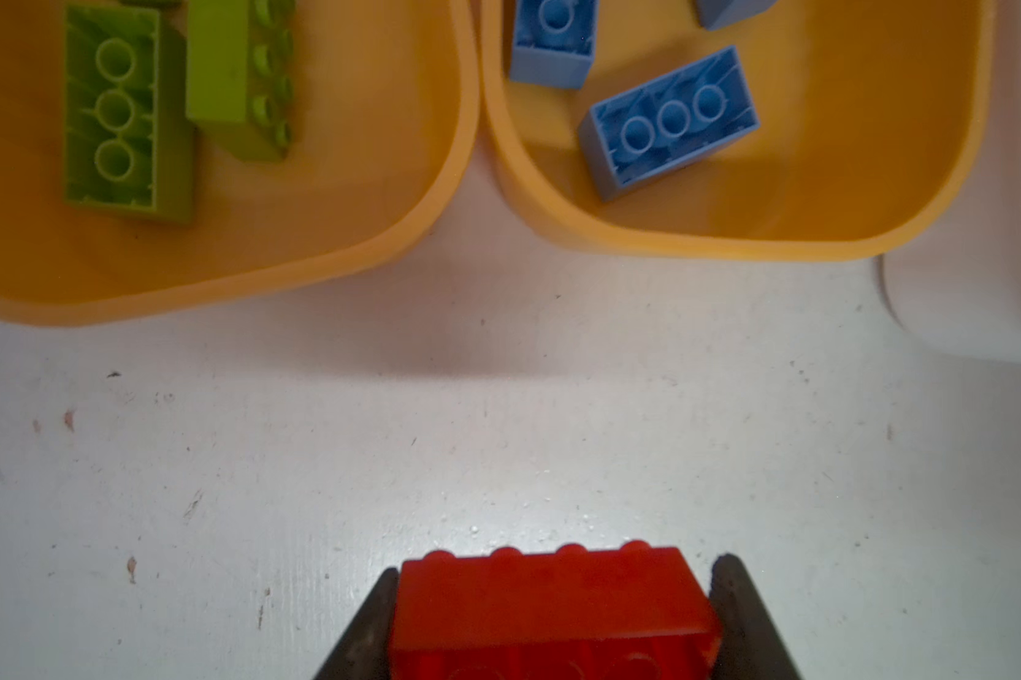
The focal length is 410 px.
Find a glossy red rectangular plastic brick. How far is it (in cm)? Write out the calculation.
Position in the image: (570, 641)
Endpoints: (390, 650), (719, 633)
Size in the image = sqrt((719 - 390)^2 + (650 - 633)^2) = 329 px
Real size: about 5.8 cm
Distance = focal length * real size / size in the image = 410 * 5.8 / 329 = 7.2 cm
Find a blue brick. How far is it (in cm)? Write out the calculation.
Position in the image: (554, 44)
Endpoints: (513, 38), (594, 45)
Size in the image = sqrt((594 - 513)^2 + (45 - 38)^2) = 81 px
Real size: about 3.1 cm
Distance = focal length * real size / size in the image = 410 * 3.1 / 81 = 15.7 cm
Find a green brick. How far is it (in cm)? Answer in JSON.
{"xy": [239, 32], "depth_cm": 13.7}
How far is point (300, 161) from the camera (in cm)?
17.0
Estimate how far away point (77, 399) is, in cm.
17.0
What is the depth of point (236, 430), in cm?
17.7
